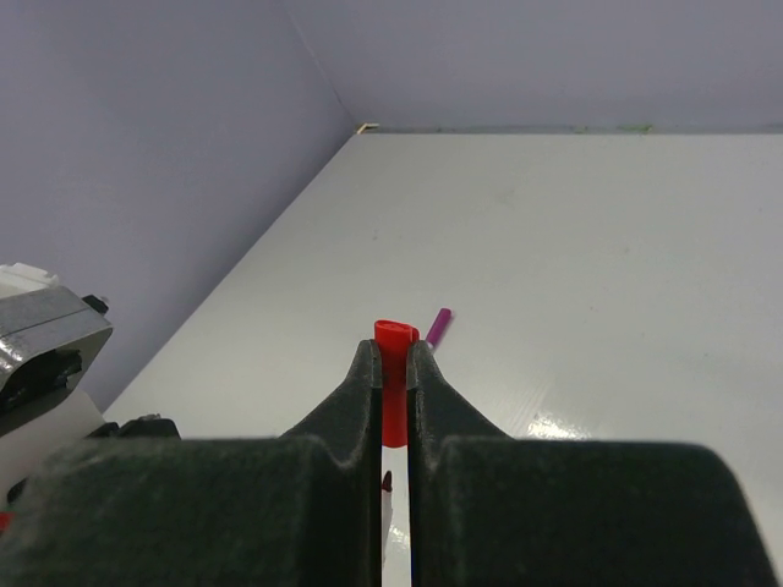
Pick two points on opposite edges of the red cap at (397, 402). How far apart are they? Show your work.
Physical span ≈ 3.5 cm
Edge pixels: (397, 323), (397, 446)
Span in the image = 446 - 323 = 123 px
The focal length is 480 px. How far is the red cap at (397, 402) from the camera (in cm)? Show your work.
Distance = focal length × physical span / span in the image = 480 × 3.5 / 123 = 13.7 cm
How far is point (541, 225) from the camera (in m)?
0.52
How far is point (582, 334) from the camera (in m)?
0.42
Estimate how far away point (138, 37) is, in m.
0.61
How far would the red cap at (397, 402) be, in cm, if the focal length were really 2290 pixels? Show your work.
Distance = focal length × physical span / span in the image = 2290 × 3.5 / 123 = 65.2 cm
